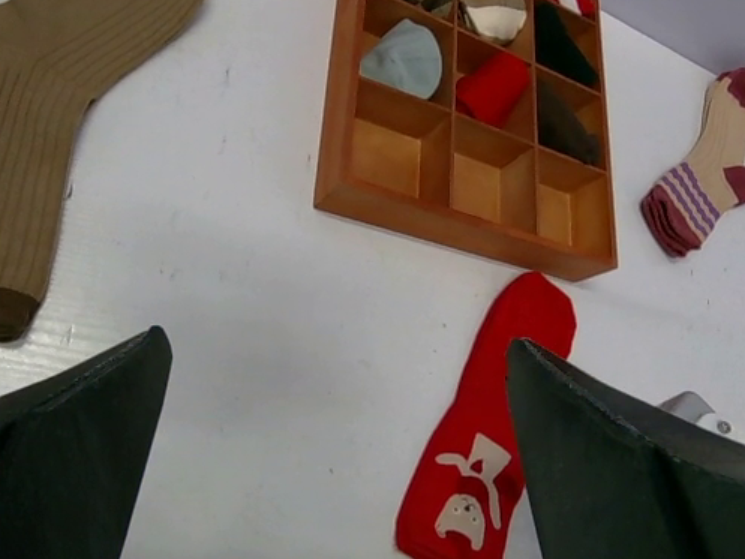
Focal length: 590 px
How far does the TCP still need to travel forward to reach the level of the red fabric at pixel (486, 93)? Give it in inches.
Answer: 13.4in
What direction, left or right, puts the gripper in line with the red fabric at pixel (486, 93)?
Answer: right
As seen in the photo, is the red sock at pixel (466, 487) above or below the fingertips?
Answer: below
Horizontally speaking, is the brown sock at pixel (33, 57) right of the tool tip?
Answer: no
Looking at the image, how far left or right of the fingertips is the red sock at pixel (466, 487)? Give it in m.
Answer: 0.082m right
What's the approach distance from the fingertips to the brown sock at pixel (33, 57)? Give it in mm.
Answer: 250mm
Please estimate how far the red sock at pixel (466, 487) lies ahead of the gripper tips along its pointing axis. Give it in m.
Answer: 0.070m
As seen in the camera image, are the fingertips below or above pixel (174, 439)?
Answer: above
